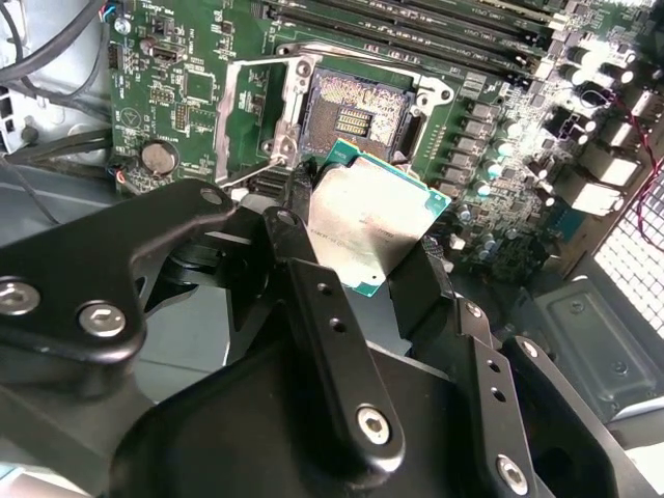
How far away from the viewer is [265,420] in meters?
0.06

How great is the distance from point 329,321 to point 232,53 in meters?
0.20

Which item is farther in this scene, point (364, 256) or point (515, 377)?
point (364, 256)

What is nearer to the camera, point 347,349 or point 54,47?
point 347,349

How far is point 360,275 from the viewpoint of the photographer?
6.05 inches

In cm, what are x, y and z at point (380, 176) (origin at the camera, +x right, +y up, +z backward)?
(1.6, 2.3, -13.4)

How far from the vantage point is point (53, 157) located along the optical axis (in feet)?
0.89

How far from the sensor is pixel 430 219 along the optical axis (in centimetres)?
14.1

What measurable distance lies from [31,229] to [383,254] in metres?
0.22

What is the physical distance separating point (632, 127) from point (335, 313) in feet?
0.78

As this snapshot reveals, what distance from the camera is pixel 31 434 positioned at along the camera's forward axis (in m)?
0.06

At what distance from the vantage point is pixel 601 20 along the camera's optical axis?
214mm

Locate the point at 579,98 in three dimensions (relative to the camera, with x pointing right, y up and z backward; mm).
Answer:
(144, 86, -235)

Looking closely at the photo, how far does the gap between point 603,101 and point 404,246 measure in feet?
0.55

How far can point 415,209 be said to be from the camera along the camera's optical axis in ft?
0.45

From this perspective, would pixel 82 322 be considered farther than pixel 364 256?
No

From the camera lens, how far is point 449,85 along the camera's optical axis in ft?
0.77
